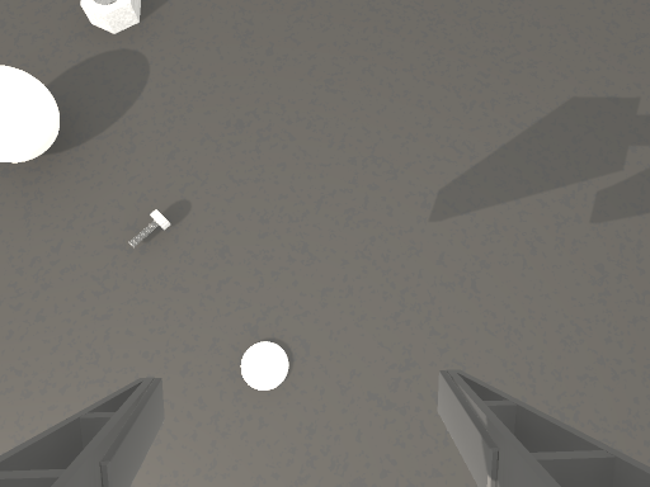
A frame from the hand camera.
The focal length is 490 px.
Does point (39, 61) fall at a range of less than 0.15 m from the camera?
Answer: no
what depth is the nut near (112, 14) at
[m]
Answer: Close to 0.252 m.
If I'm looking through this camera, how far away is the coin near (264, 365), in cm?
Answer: I'd estimate 20.5 cm.
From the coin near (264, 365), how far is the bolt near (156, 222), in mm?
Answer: I'd say 81 mm.
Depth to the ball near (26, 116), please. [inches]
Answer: 8.2 in.
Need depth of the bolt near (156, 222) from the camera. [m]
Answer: Roughly 0.220 m.
